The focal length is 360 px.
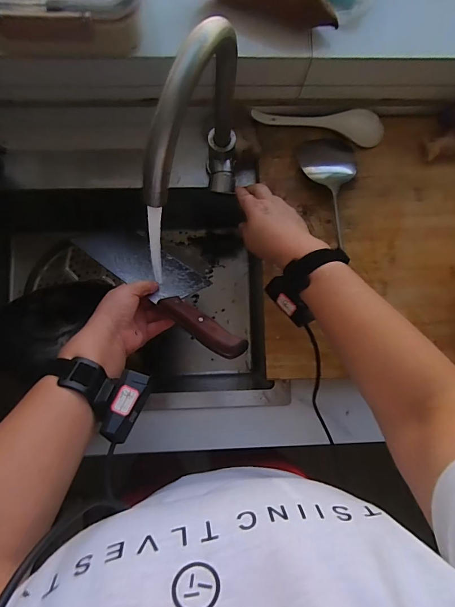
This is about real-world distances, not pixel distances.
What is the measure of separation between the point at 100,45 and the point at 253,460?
714 mm

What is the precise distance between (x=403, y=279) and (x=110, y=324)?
45.4 centimetres

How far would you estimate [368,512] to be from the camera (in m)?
0.214

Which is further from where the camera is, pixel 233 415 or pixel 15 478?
pixel 233 415

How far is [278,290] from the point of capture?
18.01 inches

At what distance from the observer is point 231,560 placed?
19.0 centimetres

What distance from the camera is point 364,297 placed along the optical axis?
14.56 inches

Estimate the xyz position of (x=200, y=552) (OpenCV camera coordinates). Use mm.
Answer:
(-14, 134, 195)

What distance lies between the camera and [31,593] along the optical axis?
0.622 ft

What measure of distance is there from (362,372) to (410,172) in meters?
0.408

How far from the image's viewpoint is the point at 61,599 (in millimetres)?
181

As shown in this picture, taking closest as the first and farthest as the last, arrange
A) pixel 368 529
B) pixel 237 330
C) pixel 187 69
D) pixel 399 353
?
pixel 368 529
pixel 187 69
pixel 399 353
pixel 237 330

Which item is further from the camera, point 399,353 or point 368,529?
point 399,353

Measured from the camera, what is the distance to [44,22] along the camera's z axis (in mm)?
422

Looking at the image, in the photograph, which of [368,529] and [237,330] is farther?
[237,330]

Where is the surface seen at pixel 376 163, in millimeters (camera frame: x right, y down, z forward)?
(243, -228, 592)

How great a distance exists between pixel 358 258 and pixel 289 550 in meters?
0.474

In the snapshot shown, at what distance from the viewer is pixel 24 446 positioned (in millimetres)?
305

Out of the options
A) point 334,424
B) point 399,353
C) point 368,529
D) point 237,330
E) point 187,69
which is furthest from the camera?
point 237,330

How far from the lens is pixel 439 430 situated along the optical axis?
0.274 meters

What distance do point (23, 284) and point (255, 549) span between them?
0.734 m

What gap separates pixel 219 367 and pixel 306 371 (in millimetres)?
252

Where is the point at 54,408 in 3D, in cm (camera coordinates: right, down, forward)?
(-15.7, 9.6, 33.1)
